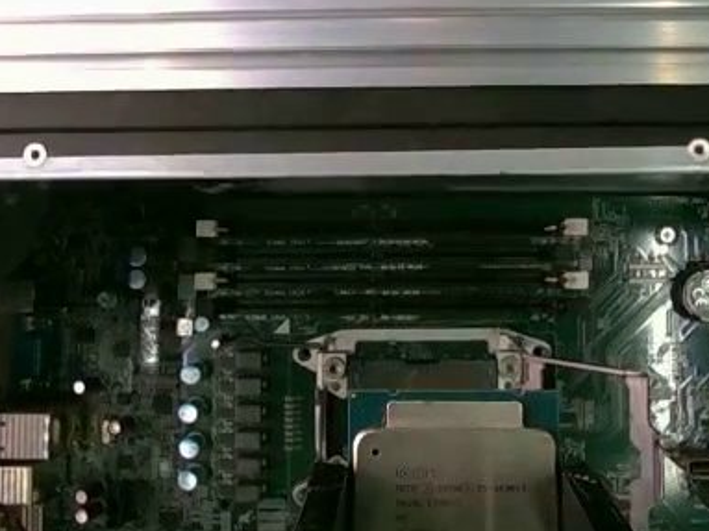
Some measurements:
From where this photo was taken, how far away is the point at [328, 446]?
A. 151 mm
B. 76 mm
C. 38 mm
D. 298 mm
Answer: D.
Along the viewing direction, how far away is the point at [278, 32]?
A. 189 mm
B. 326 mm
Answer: B.
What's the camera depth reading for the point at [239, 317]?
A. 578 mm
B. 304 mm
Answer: B.
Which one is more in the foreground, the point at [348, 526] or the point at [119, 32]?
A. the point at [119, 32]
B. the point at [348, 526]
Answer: B.
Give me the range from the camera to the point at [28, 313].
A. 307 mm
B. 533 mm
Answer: A.
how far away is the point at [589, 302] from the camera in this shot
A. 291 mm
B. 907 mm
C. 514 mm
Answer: A.
